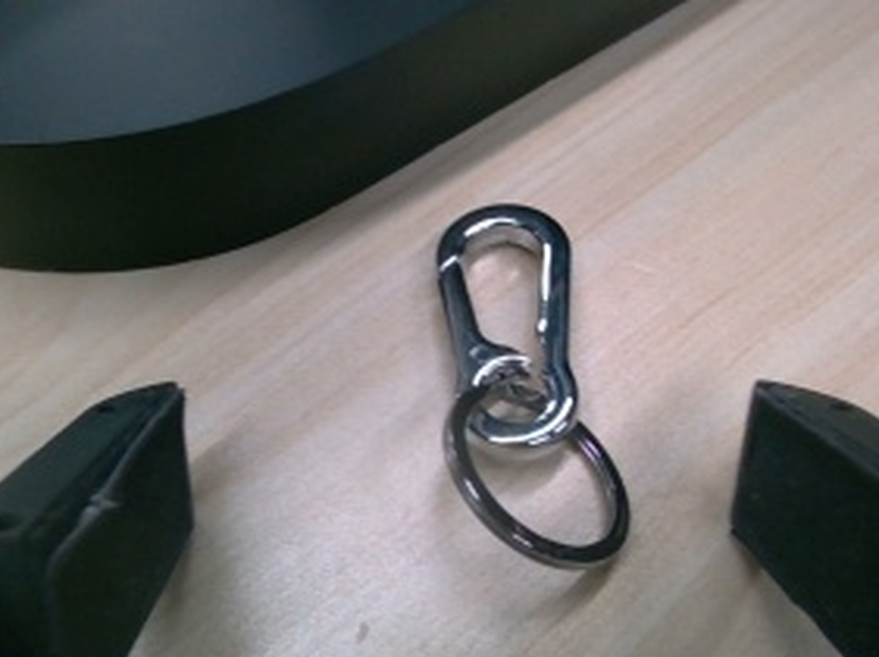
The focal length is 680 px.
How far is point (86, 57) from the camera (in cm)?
14.8
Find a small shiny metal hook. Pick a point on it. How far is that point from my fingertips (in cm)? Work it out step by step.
Where the fingertips would meet: at (455, 420), depth ≈ 11.4 cm
Small shiny metal hook: at (502, 226), depth ≈ 12.5 cm
Ahead = object depth - fingertip depth = 12.5 - 11.4 = 1.1 cm
Right of the fingertips ≈ 1.0 cm
Down from the fingertips ≈ -3.5 cm
Distance = √(ahead² + right² + down²) = √(1.1² + 1.0² + (-3.5)²) = 3.8 cm
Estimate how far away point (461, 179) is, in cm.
13.3
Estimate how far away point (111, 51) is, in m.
0.149
